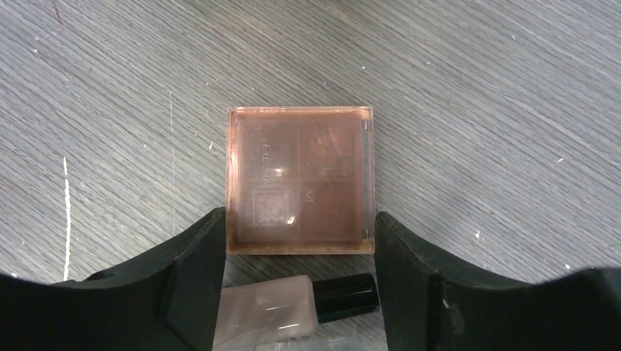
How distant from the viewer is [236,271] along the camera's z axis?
0.15 metres

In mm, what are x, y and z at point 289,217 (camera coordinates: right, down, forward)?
(-8, 17, 141)

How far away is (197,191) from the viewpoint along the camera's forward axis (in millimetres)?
154

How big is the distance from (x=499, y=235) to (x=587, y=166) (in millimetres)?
56

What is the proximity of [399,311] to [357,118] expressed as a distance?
83 mm

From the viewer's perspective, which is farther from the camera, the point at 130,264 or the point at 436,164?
the point at 436,164

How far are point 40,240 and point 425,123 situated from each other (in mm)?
197

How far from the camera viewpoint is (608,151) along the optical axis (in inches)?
6.04

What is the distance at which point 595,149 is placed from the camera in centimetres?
15.4

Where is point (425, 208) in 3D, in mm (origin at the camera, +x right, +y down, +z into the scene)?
(57, 14, 152)

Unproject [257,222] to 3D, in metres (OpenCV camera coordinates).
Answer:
(-0.022, 0.019, 0.142)

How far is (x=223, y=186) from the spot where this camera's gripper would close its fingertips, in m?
0.04

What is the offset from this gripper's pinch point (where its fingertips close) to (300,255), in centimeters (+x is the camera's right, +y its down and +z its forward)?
(0.0, 1.8, 0.1)

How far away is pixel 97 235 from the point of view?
15.2 centimetres

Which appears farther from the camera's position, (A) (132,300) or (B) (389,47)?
(B) (389,47)

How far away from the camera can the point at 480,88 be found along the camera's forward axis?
0.515ft

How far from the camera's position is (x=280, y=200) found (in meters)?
0.14

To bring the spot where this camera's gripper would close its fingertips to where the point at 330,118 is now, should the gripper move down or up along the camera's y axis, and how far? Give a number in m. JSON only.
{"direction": "up", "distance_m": 0.046}

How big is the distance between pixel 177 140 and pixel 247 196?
0.156ft

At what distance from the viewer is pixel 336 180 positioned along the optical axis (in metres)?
0.14

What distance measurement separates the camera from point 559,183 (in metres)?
0.15

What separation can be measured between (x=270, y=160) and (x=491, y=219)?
0.11 meters

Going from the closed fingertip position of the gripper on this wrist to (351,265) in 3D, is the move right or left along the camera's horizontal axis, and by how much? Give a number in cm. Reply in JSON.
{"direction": "right", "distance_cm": 2.4}

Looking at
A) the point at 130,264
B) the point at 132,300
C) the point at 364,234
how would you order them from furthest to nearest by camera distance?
the point at 364,234
the point at 130,264
the point at 132,300

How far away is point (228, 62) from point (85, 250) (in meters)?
0.12

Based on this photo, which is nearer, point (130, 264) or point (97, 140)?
point (130, 264)

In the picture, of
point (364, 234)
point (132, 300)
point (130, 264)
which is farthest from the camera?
point (364, 234)
